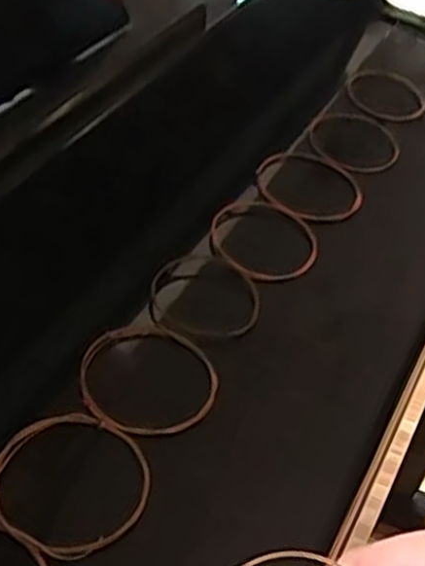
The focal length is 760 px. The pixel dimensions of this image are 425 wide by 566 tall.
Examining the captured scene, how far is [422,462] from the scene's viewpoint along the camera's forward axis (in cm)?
112.4

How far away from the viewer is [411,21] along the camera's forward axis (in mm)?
732

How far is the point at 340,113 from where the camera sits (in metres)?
0.61

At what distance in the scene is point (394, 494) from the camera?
1.15 metres

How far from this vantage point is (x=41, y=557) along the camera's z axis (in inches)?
12.92

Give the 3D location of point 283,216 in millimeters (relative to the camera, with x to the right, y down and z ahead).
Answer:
(48, -44, 516)

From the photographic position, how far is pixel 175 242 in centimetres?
71.5

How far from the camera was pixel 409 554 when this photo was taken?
25.0 centimetres

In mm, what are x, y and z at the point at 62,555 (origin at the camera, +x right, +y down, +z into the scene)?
(-65, 119, 330)

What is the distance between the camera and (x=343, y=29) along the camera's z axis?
2.456ft

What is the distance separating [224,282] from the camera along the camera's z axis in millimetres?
466
